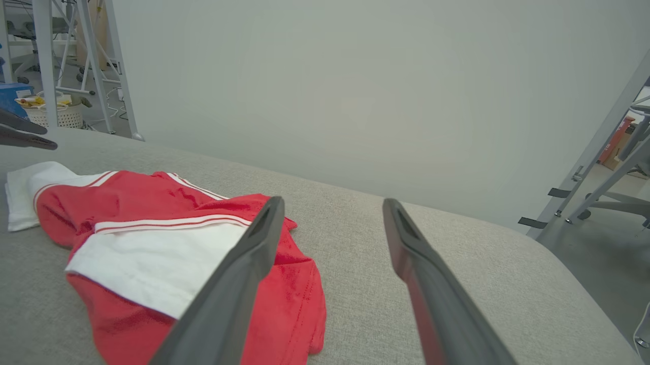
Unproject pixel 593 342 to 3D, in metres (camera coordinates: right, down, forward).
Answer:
(0.293, 0.176, 0.251)

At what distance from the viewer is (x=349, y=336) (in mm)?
212

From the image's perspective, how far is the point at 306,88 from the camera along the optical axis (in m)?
0.590

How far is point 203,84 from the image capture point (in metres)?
0.649

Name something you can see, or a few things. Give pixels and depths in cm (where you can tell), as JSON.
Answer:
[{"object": "white basket", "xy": [69, 117], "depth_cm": 118.3}, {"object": "blue bin", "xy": [7, 94]}]

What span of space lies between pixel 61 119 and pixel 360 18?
1.490 metres

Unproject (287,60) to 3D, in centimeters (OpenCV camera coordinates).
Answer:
(-8.4, -27.9, 57.1)

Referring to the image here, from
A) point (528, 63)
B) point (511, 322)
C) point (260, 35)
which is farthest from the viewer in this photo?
point (260, 35)

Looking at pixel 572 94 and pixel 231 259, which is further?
pixel 572 94

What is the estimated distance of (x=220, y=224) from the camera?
0.252 meters

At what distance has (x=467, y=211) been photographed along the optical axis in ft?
2.077

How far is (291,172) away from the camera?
70.4cm

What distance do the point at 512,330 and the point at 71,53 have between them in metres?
3.232

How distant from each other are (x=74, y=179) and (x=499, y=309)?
1.717ft

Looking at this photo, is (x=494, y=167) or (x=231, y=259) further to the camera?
(x=494, y=167)

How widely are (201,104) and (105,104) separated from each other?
1009 mm

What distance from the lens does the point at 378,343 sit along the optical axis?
0.211 m

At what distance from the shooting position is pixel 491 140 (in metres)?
0.545
